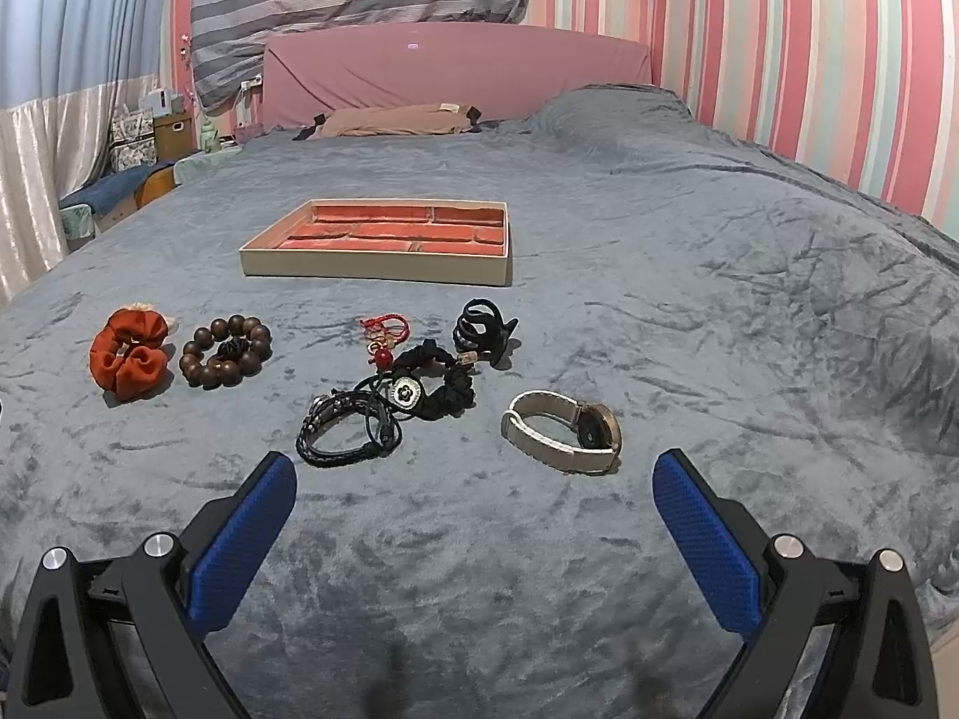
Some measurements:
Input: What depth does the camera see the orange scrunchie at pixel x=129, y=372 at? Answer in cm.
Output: 28.1 cm
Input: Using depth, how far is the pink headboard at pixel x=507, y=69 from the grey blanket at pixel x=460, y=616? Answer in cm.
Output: 214.9 cm
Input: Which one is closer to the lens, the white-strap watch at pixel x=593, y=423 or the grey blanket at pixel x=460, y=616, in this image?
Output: the grey blanket
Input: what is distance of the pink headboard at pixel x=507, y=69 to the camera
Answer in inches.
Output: 70.7 in
